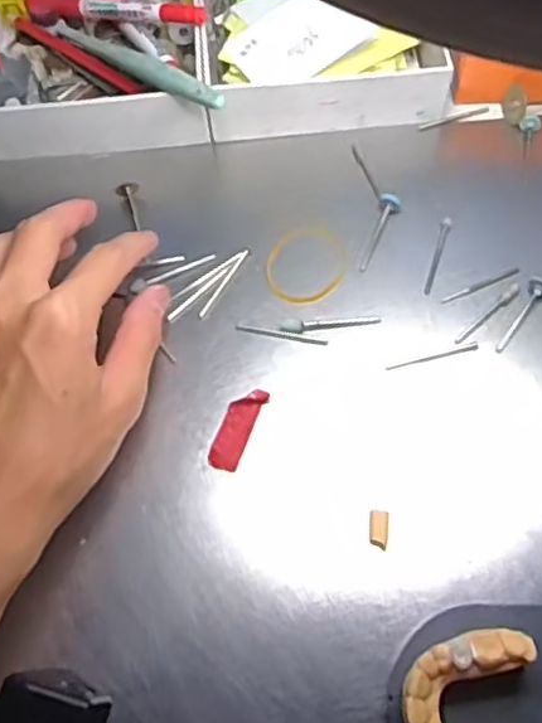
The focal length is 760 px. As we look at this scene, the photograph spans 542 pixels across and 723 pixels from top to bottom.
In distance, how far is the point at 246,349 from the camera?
0.358m

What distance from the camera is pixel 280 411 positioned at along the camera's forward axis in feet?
1.127

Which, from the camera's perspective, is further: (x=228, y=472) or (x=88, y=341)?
(x=228, y=472)

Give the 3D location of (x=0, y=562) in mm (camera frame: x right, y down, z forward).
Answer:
(-93, 68, 274)

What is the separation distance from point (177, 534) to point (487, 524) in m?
0.126

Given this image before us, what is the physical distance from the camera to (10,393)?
0.932 ft

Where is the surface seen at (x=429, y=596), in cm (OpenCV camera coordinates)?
(6.2, 9.1, 30.8)

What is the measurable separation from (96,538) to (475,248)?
221 mm

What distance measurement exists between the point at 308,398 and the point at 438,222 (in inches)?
4.55

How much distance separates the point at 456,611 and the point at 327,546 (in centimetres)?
5.5

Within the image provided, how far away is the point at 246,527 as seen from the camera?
32.4 cm

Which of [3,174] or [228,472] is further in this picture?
[3,174]

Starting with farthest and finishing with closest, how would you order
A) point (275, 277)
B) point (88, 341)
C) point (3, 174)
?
point (3, 174) > point (275, 277) > point (88, 341)

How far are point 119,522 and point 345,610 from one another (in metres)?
0.098

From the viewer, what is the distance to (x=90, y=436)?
294 mm

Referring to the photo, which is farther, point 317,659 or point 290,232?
point 290,232

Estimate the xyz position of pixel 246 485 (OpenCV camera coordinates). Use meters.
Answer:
(-0.010, 0.052, 0.332)

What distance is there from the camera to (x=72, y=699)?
0.872 feet

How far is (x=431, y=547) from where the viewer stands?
0.315m

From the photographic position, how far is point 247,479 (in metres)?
0.333

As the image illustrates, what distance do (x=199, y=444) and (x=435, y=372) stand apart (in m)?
0.110

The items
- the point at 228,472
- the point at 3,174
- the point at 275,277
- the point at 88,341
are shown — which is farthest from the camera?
the point at 3,174

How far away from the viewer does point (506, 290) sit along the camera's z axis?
14.21 inches
